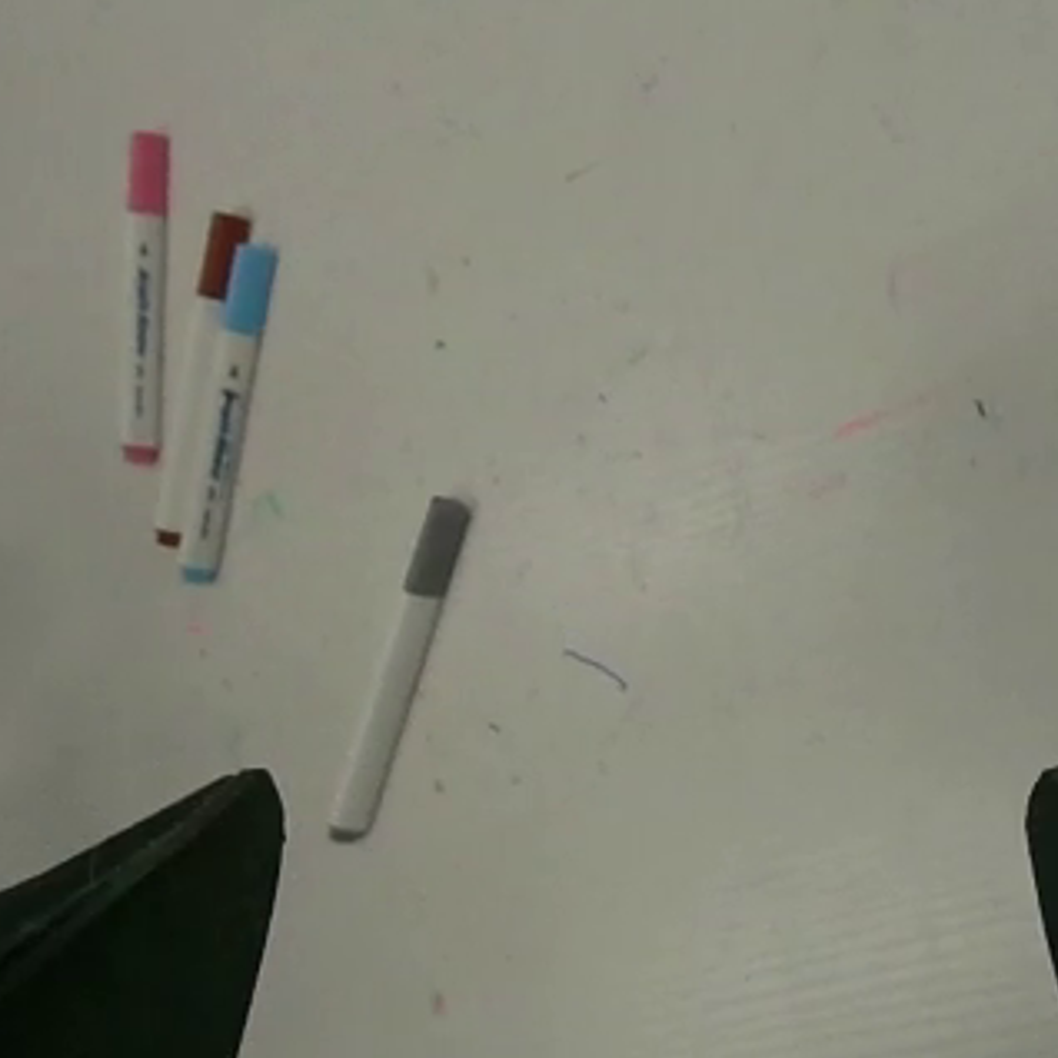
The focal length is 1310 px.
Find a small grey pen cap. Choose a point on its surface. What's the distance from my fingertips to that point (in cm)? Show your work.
Where the fingertips would meet: pixel (653, 734), depth ≈ 14.9 cm
Small grey pen cap: pixel (444, 530), depth ≈ 40.6 cm
Ahead = object depth − fingertip depth = 40.6 − 14.9 = 25.7 cm
Right of the fingertips ≈ -6.7 cm
Down from the fingertips ≈ -3.2 cm
Distance = √(ahead² + right² + down²) = √(25.7² + (-6.7)² + (-3.2)²) = 26.8 cm
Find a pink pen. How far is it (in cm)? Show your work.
Location: (148, 148)
Edges: (143, 464), (149, 131)
Apparent size = √((149 − 143)² + (464 − 131)²) = 333 px
Physical size ≈ 12.2 cm
Distance from the camera = focal length × physical size / apparent size = 1310 × 12.2 / 333 = 48.0 cm
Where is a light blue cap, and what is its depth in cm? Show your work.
Location: (251, 281)
Edges: (240, 334), (258, 246)
Apparent size = √((258 − 240)² + (334 − 246)²) = 90 px
Physical size ≈ 3.1 cm
Distance from the camera = focal length × physical size / apparent size = 1310 × 3.1 / 90 = 45.1 cm
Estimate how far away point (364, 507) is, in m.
0.43
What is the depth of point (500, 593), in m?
0.40
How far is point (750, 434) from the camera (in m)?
0.35
